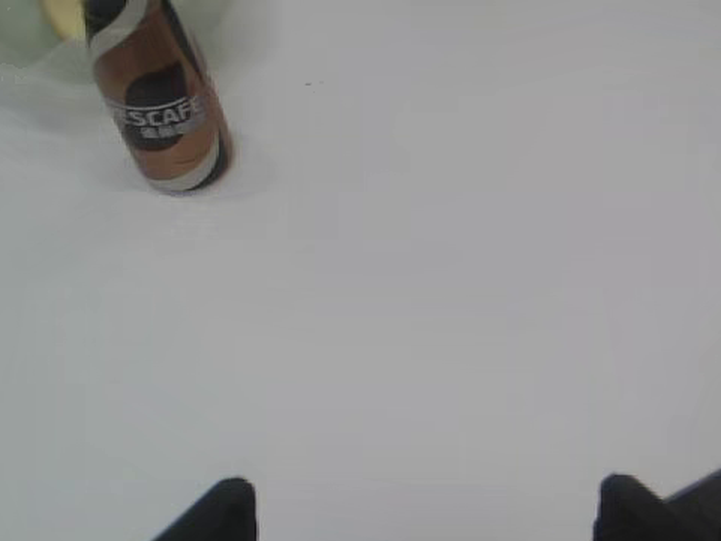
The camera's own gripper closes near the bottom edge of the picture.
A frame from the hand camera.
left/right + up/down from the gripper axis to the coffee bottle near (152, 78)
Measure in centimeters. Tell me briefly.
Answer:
Roughly 13.1 cm left and 6.0 cm up.
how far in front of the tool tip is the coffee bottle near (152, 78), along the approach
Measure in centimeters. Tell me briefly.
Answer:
28.3 cm or so.
